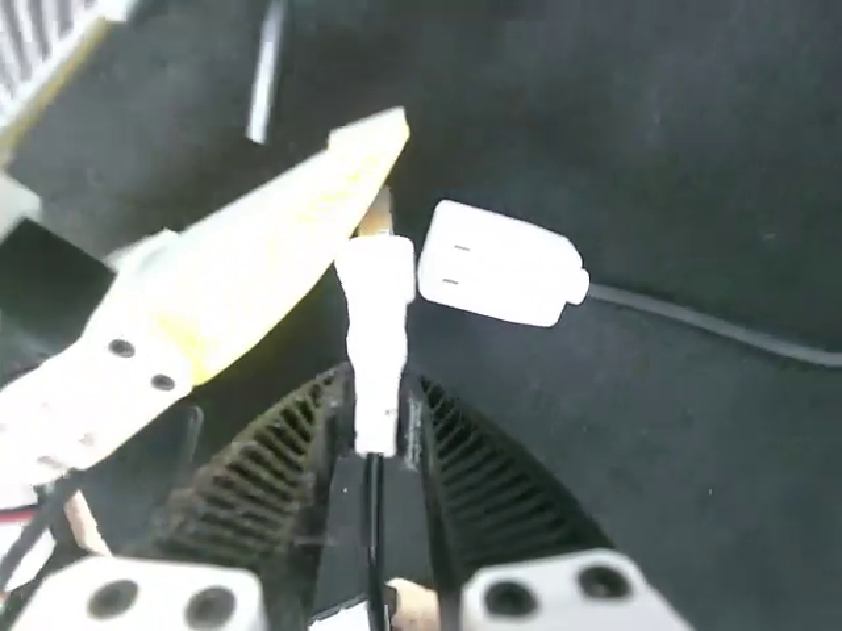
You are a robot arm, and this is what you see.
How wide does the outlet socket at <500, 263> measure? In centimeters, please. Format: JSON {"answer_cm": 3.3}
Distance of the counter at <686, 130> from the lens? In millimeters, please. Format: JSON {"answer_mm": 188}
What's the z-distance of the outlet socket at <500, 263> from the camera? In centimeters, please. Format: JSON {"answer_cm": 19.0}
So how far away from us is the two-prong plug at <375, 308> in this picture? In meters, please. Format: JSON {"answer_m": 0.126}
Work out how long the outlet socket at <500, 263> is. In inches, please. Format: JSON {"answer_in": 2.2}
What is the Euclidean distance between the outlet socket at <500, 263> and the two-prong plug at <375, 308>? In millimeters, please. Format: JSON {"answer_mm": 74}
